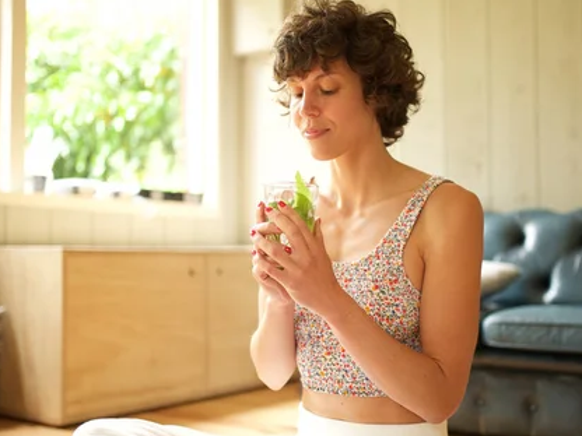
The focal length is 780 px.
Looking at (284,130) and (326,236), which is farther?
(284,130)

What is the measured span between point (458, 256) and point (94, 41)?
3073mm

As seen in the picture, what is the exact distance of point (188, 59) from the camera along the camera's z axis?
4.49 m

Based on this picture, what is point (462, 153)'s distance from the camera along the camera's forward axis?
371cm

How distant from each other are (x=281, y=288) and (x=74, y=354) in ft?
6.41

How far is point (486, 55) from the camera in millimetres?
3653

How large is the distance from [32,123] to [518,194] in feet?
7.31

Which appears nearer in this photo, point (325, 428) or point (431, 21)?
point (325, 428)

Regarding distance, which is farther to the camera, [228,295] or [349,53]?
[228,295]

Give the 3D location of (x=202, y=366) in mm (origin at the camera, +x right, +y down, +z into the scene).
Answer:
(-405, 682, 3562)

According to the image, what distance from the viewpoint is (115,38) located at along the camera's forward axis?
4.03 metres

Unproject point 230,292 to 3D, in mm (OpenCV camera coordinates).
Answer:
(-289, 357, 3713)

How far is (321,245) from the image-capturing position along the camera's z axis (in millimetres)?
1129

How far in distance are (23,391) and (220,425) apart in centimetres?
79

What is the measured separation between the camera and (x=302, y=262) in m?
1.10

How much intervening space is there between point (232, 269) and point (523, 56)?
1691 millimetres

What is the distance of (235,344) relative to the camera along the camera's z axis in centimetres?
374

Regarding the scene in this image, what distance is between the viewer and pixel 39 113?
142 inches

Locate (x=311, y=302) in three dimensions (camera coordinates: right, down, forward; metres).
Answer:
(0.03, 0.12, 1.11)

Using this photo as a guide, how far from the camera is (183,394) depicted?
11.3 feet

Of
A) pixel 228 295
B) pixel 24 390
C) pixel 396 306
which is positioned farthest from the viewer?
pixel 228 295

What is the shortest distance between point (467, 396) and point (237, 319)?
1.38 meters

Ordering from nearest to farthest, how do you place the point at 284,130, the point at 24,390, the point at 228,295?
the point at 24,390
the point at 228,295
the point at 284,130
